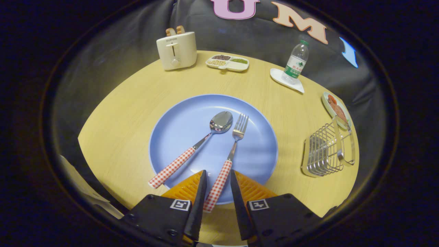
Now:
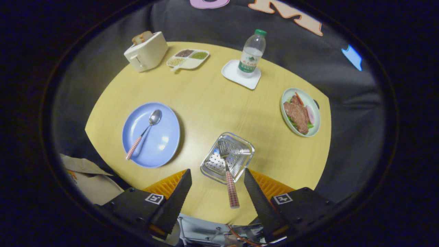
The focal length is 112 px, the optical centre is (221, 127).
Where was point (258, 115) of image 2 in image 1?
[316, 114]
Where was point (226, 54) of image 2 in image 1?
[261, 64]
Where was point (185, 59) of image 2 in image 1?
[227, 62]
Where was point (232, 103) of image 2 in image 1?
[295, 104]
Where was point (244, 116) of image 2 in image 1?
[309, 116]
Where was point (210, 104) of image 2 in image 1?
[279, 104]
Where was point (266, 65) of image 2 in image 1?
hidden
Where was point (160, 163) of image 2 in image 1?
hidden
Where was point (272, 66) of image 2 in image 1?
[300, 76]
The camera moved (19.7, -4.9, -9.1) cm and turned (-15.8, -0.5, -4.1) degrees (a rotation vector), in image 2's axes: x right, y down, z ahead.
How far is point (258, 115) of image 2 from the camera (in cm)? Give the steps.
Match in image 1: (316, 114)
Lens distortion: too large to triangulate
Depth by eye ≈ 32.9 cm
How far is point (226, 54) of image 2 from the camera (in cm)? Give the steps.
Match in image 1: (261, 64)
Lens distortion: too large to triangulate
Depth by eye ≈ 39.9 cm
